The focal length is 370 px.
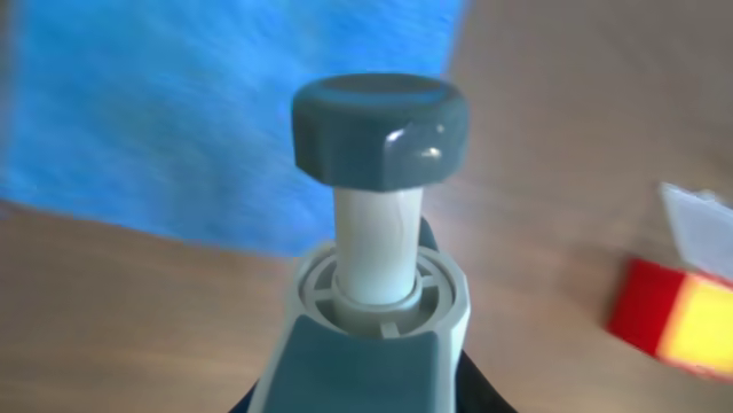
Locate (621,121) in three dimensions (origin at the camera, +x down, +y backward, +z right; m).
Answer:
(-0.084, -0.353, 0.251)

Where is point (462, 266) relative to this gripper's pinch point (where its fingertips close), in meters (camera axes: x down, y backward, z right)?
(0.017, -0.240, 0.093)

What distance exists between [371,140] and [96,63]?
0.925 ft

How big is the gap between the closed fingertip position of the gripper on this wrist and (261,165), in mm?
215

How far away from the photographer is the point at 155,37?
10.20 inches

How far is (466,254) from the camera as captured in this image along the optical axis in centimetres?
33.6

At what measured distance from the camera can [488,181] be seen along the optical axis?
33.2 centimetres

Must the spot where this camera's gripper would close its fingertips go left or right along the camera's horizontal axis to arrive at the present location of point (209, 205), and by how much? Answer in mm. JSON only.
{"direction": "left", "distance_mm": 114}

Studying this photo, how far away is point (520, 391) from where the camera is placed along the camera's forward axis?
36.7cm

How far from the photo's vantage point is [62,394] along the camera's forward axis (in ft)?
0.913

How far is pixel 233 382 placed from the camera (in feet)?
0.999

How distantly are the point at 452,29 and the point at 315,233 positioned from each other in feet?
0.660

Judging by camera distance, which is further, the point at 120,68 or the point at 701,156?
the point at 701,156

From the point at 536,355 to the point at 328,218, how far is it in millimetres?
251

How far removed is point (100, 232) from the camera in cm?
27.0

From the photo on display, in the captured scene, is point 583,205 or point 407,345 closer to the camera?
point 407,345

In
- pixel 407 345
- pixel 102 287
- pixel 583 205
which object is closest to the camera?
pixel 407 345

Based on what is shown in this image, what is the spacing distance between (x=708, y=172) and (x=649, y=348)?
197 mm

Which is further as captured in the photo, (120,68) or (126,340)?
(126,340)

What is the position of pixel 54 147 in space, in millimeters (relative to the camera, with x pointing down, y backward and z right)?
(-42, -255, -211)

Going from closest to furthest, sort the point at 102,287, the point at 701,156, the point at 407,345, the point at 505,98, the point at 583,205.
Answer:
the point at 407,345 → the point at 102,287 → the point at 505,98 → the point at 583,205 → the point at 701,156

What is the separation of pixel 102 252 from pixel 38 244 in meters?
0.041

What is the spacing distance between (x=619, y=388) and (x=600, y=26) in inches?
14.43

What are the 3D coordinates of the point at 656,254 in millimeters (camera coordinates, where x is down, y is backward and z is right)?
(48, -382, 309)

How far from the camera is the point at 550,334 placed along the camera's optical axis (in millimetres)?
366

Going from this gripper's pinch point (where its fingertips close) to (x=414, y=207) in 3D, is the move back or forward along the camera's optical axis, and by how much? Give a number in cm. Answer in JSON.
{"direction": "back", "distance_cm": 2.8}

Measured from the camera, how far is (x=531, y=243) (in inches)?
13.74
